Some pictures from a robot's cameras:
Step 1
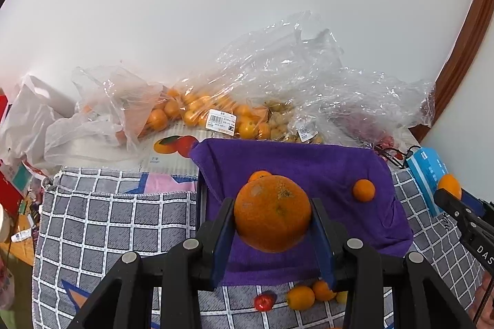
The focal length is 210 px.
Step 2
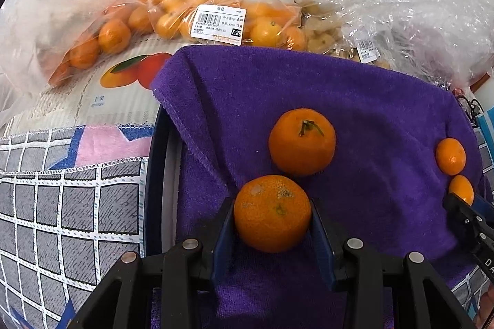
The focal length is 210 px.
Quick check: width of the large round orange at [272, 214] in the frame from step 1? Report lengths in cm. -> Approximately 3.9 centimetres.
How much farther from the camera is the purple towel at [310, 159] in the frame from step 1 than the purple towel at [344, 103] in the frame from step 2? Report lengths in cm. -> 18.9 centimetres.
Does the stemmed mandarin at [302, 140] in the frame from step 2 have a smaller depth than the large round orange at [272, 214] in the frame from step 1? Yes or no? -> No.
